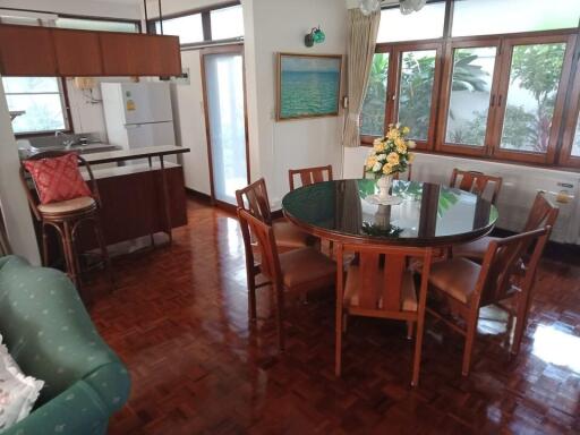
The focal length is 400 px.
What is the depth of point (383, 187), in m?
2.807
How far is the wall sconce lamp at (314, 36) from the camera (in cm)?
430.7
